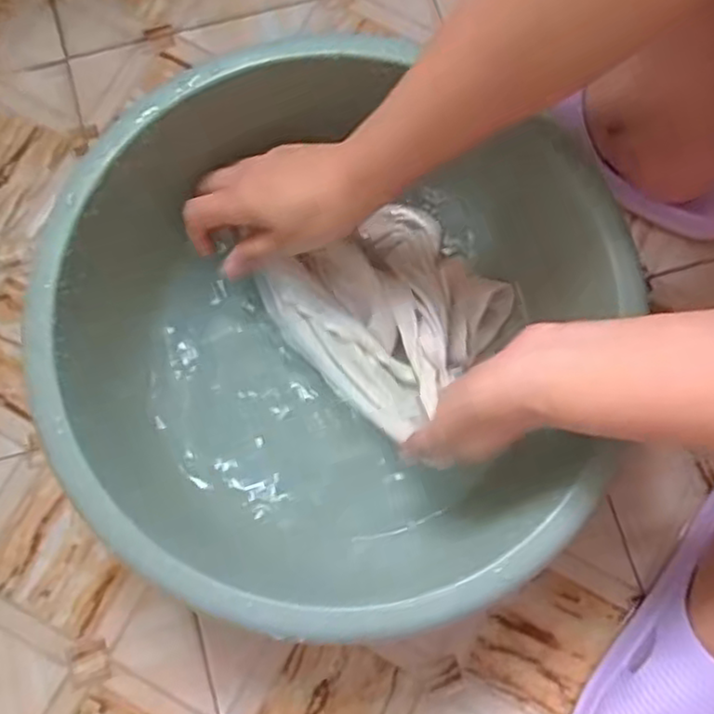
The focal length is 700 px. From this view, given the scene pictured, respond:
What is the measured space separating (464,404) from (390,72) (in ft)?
0.70

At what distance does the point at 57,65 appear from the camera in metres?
0.56

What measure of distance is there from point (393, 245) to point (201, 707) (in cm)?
34.2

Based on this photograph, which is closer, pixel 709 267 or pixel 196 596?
pixel 196 596

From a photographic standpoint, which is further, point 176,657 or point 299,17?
point 299,17

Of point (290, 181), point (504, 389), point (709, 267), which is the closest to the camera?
point (504, 389)

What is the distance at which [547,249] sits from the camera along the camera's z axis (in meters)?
0.50

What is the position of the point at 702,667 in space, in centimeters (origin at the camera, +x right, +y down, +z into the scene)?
(20.8, 18.7, 42.4)

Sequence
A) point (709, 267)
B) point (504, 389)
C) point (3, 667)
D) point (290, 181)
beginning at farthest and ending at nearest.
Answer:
point (709, 267) → point (3, 667) → point (290, 181) → point (504, 389)

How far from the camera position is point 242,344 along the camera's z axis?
494mm

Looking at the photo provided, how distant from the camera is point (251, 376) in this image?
491 millimetres

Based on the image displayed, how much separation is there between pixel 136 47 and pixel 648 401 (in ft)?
1.58

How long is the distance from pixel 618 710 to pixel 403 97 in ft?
1.27

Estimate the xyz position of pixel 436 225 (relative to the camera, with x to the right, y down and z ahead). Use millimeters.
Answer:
(58, -96, 512)

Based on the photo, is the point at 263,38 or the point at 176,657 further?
the point at 263,38

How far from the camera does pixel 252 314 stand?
0.50 metres

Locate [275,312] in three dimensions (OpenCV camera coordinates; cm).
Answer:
(-5.7, -3.1, 49.3)

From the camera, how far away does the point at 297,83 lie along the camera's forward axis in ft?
1.43

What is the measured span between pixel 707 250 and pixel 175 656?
19.12 inches

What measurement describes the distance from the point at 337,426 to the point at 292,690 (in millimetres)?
178

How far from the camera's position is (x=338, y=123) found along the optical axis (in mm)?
459

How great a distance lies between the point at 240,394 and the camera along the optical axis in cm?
48.3

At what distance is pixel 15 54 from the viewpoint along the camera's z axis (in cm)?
55.9
